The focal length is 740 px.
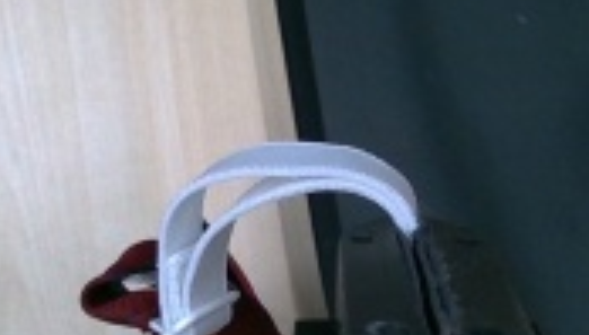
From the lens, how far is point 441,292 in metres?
0.08

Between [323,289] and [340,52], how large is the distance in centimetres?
10.0

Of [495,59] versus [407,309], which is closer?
[407,309]

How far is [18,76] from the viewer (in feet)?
1.06

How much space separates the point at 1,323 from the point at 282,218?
0.12 m

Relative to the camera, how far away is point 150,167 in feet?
1.02

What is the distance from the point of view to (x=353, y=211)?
1.000 ft

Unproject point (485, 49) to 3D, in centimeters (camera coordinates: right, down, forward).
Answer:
(8.2, -5.0, 31.4)

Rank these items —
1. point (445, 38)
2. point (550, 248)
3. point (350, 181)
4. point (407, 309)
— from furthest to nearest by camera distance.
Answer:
point (445, 38)
point (550, 248)
point (350, 181)
point (407, 309)

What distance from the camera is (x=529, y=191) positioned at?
300 millimetres

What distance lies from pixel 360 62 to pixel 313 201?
0.208 feet

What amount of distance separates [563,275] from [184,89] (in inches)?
6.93

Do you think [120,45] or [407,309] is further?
[120,45]

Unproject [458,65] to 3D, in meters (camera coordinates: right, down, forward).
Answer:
(0.070, -0.043, 0.313)

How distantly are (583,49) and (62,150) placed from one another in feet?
0.74

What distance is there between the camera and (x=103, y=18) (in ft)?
1.07

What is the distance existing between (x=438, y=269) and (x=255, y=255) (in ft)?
0.71

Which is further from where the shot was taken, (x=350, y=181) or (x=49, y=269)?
(x=49, y=269)

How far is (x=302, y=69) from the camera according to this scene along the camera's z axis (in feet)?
1.03

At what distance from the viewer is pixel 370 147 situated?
30.7cm

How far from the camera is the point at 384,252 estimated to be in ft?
0.31

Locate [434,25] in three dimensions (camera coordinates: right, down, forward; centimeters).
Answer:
(6.1, -6.0, 31.7)

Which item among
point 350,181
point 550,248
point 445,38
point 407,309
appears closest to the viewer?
point 407,309
